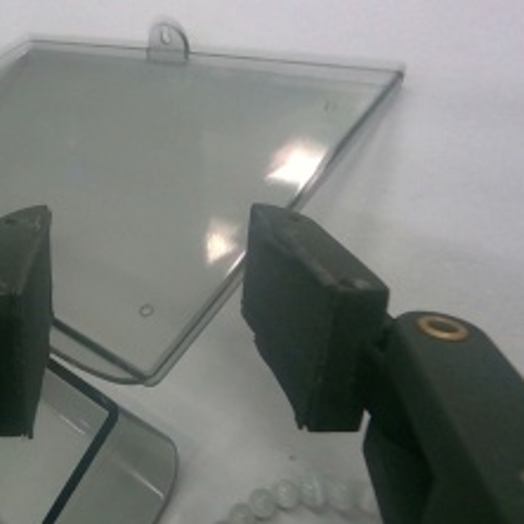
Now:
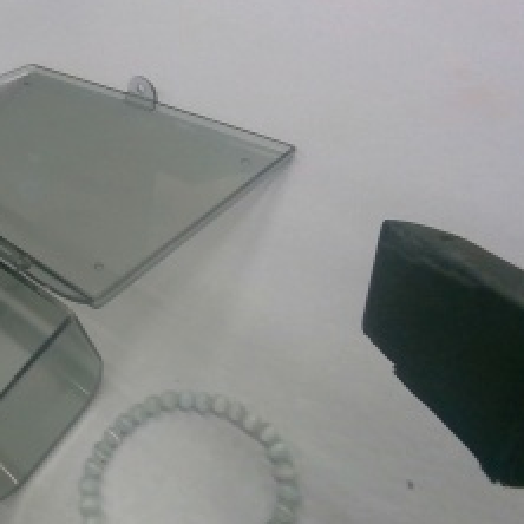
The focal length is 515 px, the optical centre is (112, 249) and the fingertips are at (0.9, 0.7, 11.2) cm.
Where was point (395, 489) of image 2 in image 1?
out of view
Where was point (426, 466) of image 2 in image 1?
out of view
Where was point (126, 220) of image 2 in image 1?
[176, 221]
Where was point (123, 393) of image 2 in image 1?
[215, 482]
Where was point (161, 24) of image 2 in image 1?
out of view
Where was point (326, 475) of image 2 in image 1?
out of view
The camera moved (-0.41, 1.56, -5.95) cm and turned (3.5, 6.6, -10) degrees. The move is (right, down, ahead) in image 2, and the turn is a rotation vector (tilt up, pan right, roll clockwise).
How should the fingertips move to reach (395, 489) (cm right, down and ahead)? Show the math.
In image 1: out of view, so can't triangulate
Estimated depth ≈ 14.2 cm
Right of the camera = (x - centre x) · depth / focal length = (395 - 112) · 14.2 / 515 = 7.8 cm
Down from the camera = (y - centre y) · depth / focal length = (489 - 249) · 14.2 / 515 = 6.6 cm
Offset = (right, down, depth) - fingertips = (7.8, 6.6, 14.2) - (0.9, 0.7, 11.2) = (6.9, 5.9, 3.0) cm
Would the fingertips close on that exact spot? no
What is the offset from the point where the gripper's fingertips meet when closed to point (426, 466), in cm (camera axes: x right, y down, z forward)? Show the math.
In image 1: out of view, so can't triangulate
Estimated depth ≈ 14.3 cm
Right of the camera = (x - centre x) · depth / focal length = (426 - 112) · 14.3 / 515 = 8.7 cm
Down from the camera = (y - centre y) · depth / focal length = (466 - 249) · 14.3 / 515 = 6.0 cm
Offset = (right, down, depth) - fingertips = (8.7, 6.0, 14.3) - (0.9, 0.7, 11.2) = (7.8, 5.3, 3.1) cm
Would the fingertips close on that exact spot? no
